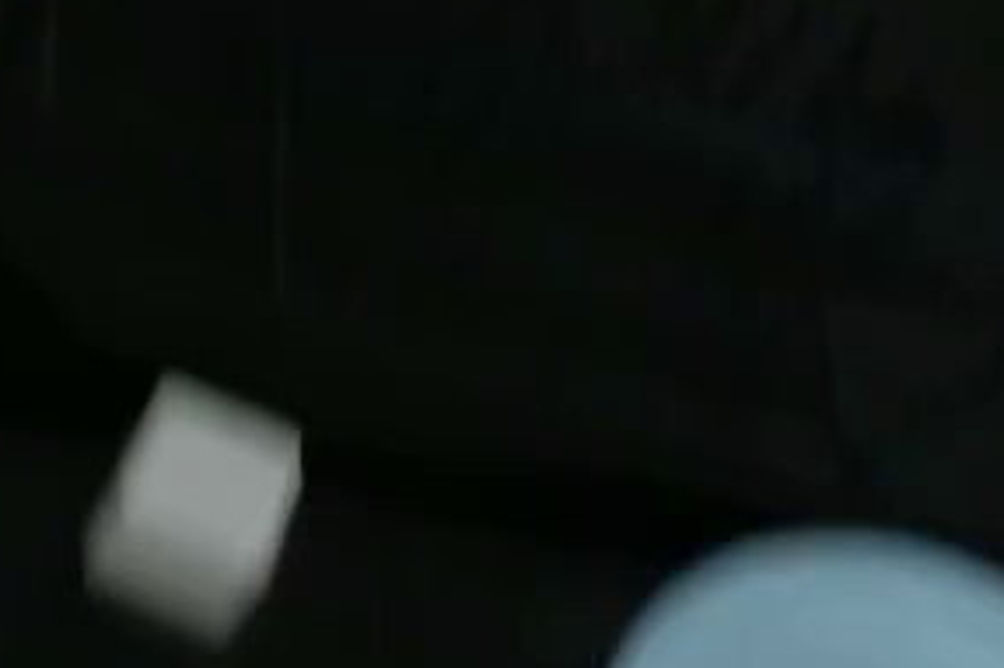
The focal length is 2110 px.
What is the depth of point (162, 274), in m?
0.512
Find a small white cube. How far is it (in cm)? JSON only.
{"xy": [197, 508], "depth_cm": 46.8}
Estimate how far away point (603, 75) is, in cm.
63.4
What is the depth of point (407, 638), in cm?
49.3
